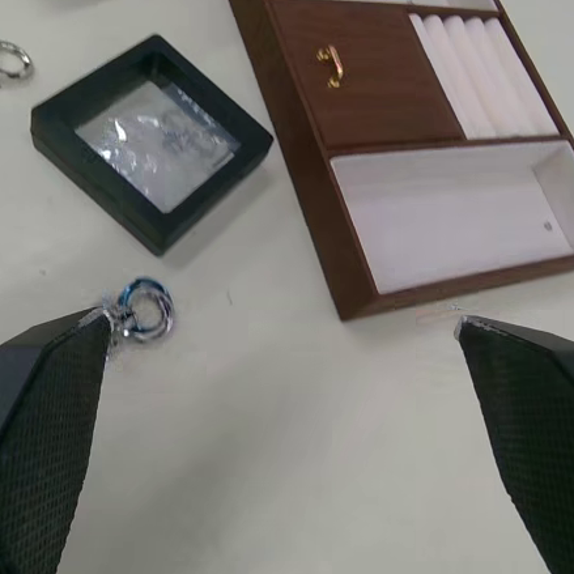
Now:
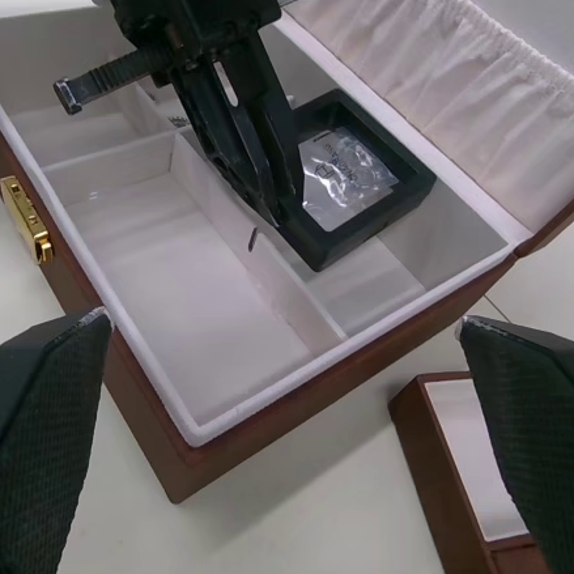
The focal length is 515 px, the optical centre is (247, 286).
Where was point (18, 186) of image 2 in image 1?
out of view
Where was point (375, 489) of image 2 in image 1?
[206, 2]
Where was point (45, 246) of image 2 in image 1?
out of view
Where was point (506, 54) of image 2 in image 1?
out of view
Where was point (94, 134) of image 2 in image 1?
out of view
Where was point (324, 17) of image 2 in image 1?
out of view
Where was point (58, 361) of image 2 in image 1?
on the gripper
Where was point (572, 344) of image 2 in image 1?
on the gripper
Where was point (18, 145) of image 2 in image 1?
out of view
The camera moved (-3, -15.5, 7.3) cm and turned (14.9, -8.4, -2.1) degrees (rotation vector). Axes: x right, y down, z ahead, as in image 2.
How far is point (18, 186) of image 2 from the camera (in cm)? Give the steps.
Match in image 1: out of view, so can't triangulate
Depth ≈ 19.7 cm
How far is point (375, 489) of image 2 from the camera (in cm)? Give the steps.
Match in image 1: (206, 2)
Lens distortion: small
Without the rotation = (206, 2) rotated by (-14.9, 8.4, 2.1) degrees = (289, 158)
Parallax in y = 158 - 489 = -331 px
Pixels from centre = 158 - 286 = -128 px
Depth = (focal length · move down - pixels from centre · move ahead) / parallax = (515 · (-15.5) - (-128) · 7.3) / (-331) = (-7982.5 - (-934.4)) / (-331) = -7048.1 / (-331) = 21.3 cm
